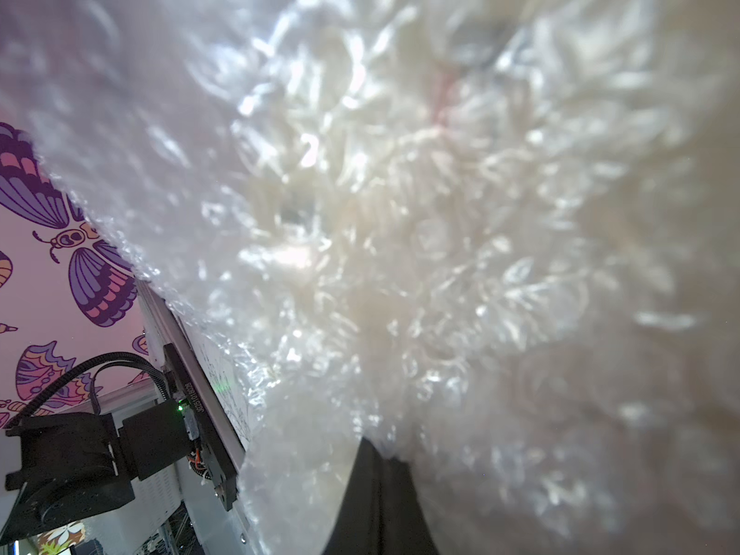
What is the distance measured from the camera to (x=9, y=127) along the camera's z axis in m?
0.392

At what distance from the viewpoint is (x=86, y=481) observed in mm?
292

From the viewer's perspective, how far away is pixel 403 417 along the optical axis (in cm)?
8.1

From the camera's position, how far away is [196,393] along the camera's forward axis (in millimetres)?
367

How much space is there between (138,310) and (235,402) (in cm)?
45.7

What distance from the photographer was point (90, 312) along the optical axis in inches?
21.53

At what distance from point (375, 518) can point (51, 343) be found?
704 millimetres

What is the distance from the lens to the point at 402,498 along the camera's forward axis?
2.71 inches

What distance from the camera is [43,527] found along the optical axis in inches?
10.36

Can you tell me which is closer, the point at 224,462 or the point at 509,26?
the point at 509,26

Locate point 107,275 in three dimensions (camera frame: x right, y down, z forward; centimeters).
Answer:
(-44.0, -0.3, 53.6)

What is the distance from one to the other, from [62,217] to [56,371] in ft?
0.876

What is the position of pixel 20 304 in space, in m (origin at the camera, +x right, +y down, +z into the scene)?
(-0.518, 0.037, 0.478)

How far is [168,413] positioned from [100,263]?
1.027 ft

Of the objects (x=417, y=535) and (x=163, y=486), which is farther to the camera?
(x=163, y=486)

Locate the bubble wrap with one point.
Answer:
[375,216]

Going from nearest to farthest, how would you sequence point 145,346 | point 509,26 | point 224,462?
point 509,26
point 224,462
point 145,346

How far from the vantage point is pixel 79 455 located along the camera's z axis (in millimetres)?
299
